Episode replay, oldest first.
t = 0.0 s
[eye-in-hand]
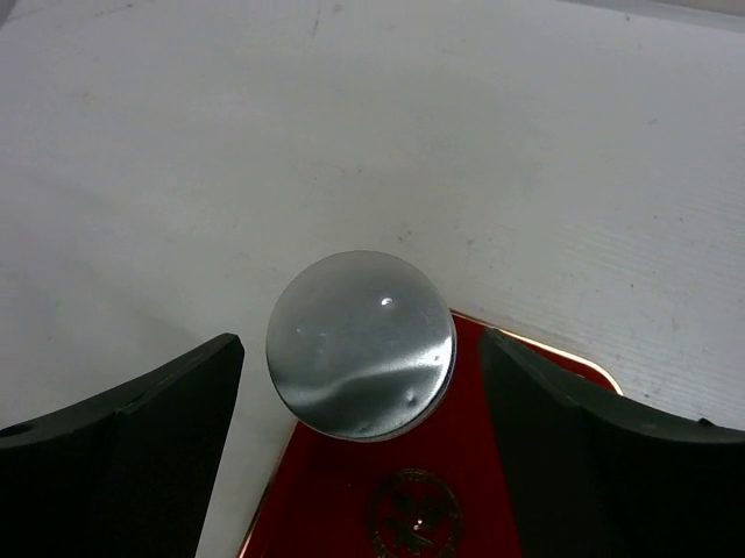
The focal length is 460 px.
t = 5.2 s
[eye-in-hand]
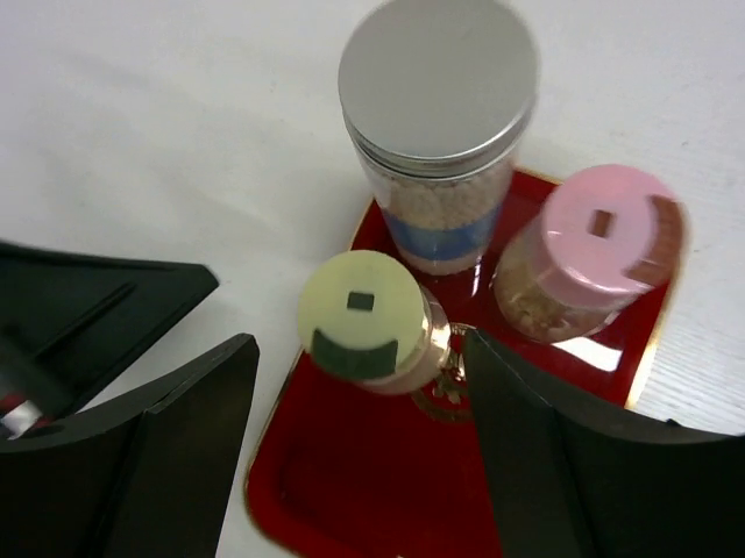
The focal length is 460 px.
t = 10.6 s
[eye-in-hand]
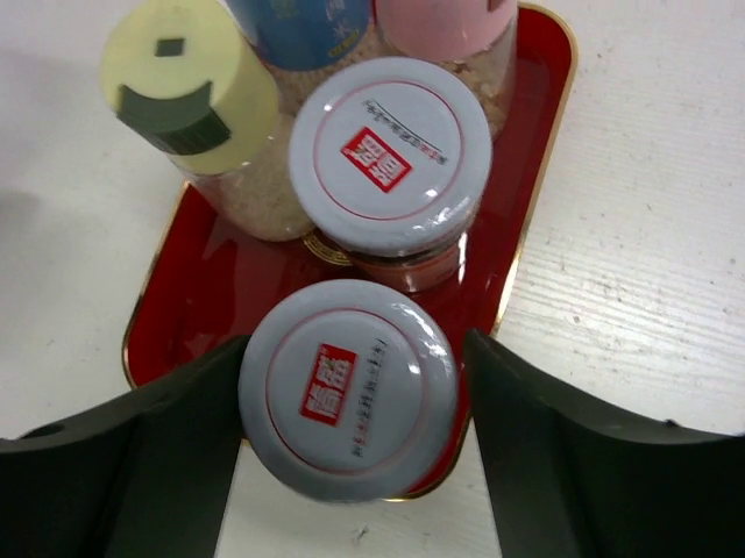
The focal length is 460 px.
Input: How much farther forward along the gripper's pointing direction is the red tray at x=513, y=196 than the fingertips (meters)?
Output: 0.094 meters.
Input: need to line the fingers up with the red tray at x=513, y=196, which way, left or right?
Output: Right.
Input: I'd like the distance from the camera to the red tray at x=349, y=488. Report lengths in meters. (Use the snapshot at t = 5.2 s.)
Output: 0.255 meters.
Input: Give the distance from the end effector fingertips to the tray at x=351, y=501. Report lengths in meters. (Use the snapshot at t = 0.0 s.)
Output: 0.160 meters.
